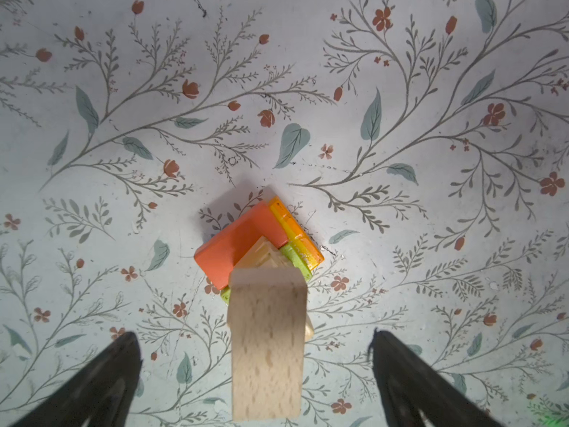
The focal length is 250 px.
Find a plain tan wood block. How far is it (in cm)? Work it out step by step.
Location: (268, 298)
Endpoints: (231, 343), (303, 343)
Size in pixels = 303 - 231 = 72 px
Actual size ≈ 2.8 cm
Distance = focal length * actual size / size in pixels = 250 * 2.8 / 72 = 9.7 cm
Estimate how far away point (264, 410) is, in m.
0.103
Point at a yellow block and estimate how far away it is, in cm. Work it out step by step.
Location: (305, 246)
Endpoints: (271, 200), (318, 265)
Size in pixels = sqrt((318 - 271)^2 + (265 - 200)^2) = 80 px
Actual size ≈ 6.0 cm
Distance = focal length * actual size / size in pixels = 250 * 6.0 / 80 = 18.8 cm
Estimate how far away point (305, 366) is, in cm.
22.5
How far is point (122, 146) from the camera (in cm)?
17.7
